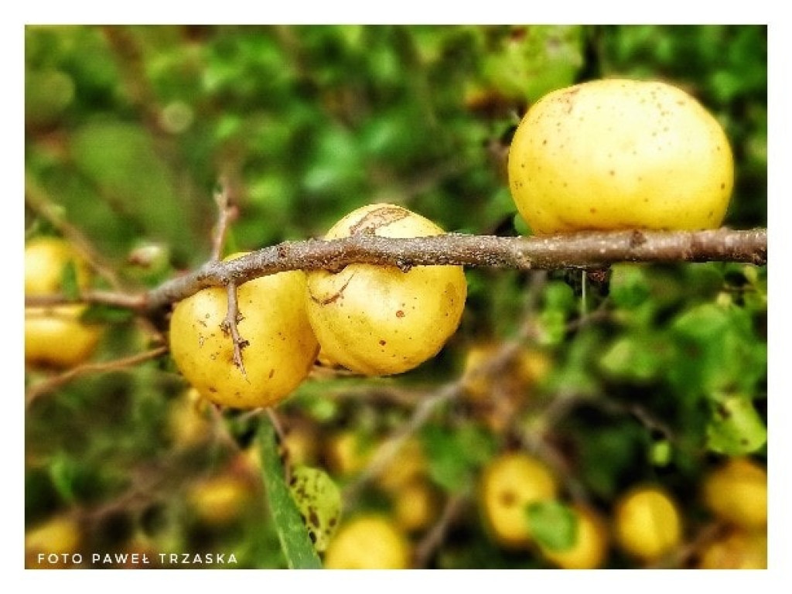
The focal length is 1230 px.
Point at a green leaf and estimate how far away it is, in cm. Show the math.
Location: (285, 506)
Endpoints: (261, 426), (304, 568)
Apparent size = sqrt((304 - 261)**2 + (568 - 426)**2) = 148 px
Real size ~ 3.5 cm
Depth = focal length * real size / apparent size = 1230 * 3.5 / 148 = 29.1 cm
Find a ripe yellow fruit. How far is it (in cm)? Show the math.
Location: (619, 160)
Endpoints: (508, 158), (733, 162)
Apparent size = sqrt((733 - 508)**2 + (162 - 158)**2) = 225 px
Real size ~ 4.2 cm
Depth = focal length * real size / apparent size = 1230 * 4.2 / 225 = 23.0 cm
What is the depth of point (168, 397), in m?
0.38
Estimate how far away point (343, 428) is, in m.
0.39
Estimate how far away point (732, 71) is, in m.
0.33
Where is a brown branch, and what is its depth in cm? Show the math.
Location: (448, 251)
Endpoints: (48, 301), (763, 234)
Apparent size = sqrt((763 - 48)**2 + (301 - 234)**2) = 718 px
Real size ~ 13.5 cm
Depth = focal length * real size / apparent size = 1230 * 13.5 / 718 = 23.1 cm
